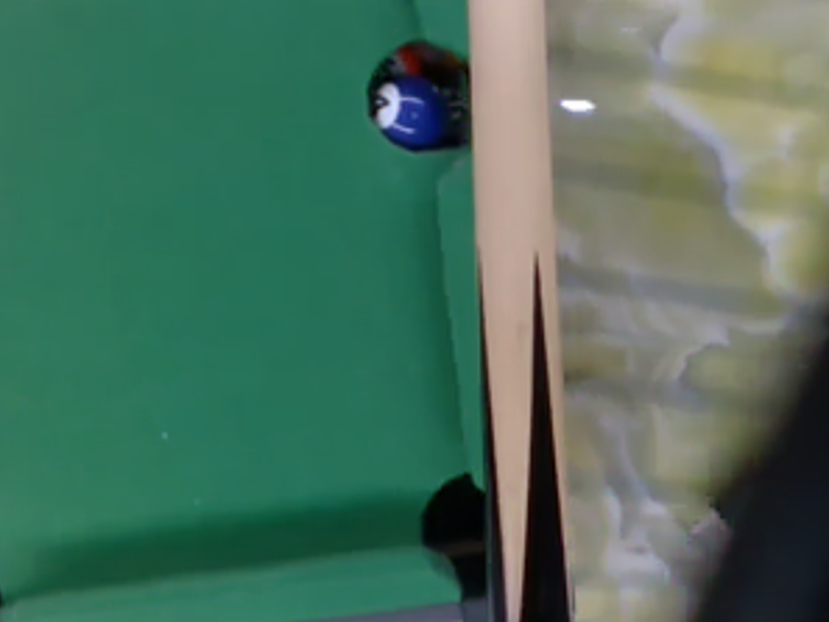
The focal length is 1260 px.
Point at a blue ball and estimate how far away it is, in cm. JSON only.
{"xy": [408, 104], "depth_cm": 40.6}
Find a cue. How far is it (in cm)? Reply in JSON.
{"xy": [509, 46], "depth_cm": 16.5}
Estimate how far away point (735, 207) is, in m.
0.484
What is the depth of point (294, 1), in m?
0.390
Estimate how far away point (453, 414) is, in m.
0.431
